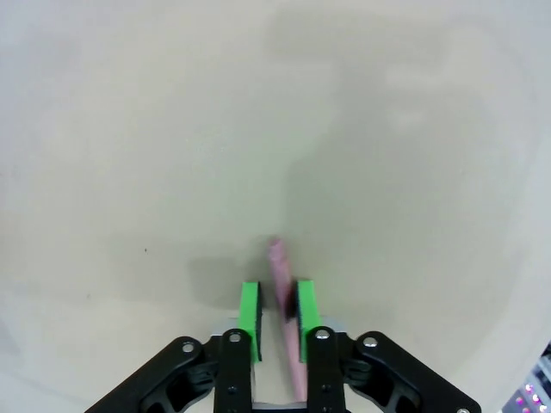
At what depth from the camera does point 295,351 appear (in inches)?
7.05

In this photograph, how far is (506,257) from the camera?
0.523 feet

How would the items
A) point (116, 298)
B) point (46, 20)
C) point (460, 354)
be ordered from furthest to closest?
1. point (460, 354)
2. point (116, 298)
3. point (46, 20)

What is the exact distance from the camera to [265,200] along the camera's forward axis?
145mm

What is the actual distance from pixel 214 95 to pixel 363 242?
0.100 m

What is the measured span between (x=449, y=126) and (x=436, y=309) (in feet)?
0.364

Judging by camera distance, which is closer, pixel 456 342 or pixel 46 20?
pixel 46 20

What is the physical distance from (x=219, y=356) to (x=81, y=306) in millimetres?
133

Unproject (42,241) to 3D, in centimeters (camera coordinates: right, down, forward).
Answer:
(-14.3, 1.6, 15.4)

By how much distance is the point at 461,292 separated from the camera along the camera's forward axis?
0.551ft

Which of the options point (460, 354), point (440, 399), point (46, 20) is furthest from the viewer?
point (460, 354)

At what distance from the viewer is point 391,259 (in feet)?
0.517

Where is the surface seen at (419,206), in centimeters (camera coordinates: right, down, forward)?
(7.2, -0.4, 14.6)

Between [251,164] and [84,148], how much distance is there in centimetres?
8.6

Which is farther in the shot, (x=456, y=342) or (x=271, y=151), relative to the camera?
(x=456, y=342)

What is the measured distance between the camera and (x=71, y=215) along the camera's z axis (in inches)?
5.82

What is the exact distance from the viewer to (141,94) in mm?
126

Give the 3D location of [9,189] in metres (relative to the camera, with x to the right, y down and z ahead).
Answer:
(-0.163, -0.015, 0.142)

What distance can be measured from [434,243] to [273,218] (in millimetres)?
88

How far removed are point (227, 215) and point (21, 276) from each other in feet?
0.532

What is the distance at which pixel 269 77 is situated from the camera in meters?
0.124

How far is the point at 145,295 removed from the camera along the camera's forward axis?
0.166m

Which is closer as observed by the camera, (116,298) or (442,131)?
(442,131)
